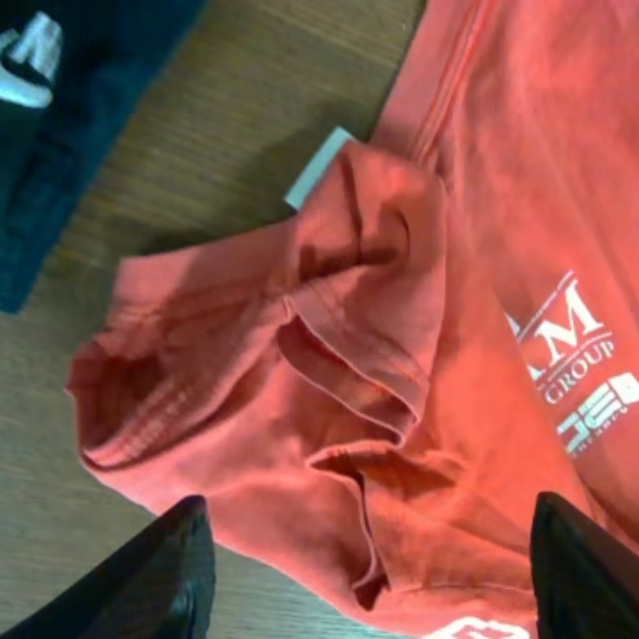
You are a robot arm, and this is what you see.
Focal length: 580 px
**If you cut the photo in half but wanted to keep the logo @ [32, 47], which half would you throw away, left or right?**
right

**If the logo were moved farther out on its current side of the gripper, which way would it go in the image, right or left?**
left

